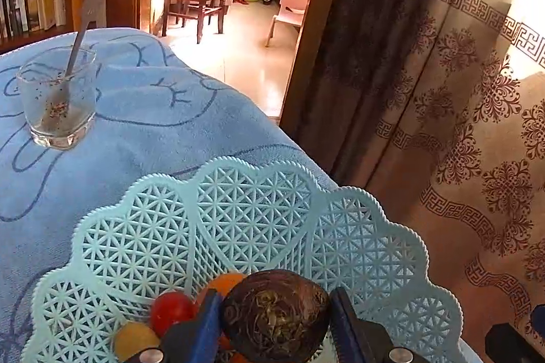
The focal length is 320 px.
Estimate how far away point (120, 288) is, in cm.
15.7
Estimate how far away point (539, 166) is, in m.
0.454
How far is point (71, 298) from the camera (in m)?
0.132
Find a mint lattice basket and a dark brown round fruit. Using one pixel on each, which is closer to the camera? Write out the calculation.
Mint lattice basket: at (171, 234), depth: about 17.4 cm
Dark brown round fruit: at (274, 316), depth: about 10.6 cm
Comparison: 10.6 < 17.4
Closer to the camera: dark brown round fruit
